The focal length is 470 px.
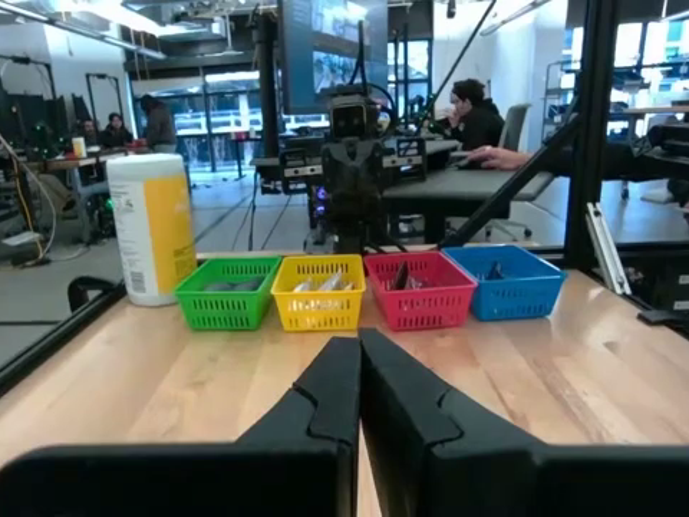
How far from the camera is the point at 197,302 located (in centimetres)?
55.2

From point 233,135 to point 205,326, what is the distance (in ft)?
12.72

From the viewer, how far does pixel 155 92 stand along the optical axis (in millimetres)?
4275

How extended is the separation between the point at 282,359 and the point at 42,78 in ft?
15.14

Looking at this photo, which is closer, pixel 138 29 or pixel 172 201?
pixel 172 201

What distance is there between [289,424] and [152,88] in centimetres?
486.9

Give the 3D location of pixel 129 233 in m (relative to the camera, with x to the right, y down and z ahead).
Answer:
(-0.298, -0.035, 0.624)

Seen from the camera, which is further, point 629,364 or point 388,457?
point 629,364

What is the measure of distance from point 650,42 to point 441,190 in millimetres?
3937

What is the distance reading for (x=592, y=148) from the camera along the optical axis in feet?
2.24

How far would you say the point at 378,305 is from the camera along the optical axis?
0.60 m

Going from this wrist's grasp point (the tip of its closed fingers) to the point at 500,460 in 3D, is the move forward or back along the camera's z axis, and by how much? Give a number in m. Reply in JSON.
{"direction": "back", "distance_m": 0.067}

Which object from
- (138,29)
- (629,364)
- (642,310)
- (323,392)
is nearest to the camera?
(323,392)

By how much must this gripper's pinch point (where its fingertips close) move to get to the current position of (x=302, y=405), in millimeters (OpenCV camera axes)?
(-8, 1, -41)

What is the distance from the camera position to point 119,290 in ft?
2.28

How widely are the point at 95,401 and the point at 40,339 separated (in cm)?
16.5

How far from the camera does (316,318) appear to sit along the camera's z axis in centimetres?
54.8

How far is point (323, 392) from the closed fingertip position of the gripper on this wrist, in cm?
3.8

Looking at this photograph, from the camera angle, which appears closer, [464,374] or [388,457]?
[388,457]

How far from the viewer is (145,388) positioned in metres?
0.45

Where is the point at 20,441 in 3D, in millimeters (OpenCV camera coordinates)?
(-278, 157, 374)

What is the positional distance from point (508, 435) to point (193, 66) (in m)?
4.73

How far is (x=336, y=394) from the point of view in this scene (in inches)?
2.86

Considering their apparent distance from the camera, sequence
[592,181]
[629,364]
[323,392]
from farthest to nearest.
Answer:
[592,181] → [629,364] → [323,392]

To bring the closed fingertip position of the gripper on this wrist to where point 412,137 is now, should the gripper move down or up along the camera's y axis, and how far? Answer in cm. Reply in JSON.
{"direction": "up", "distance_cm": 17.9}

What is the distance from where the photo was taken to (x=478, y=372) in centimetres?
46.2

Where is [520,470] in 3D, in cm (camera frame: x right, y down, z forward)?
(1.5, 1.8, 4.0)
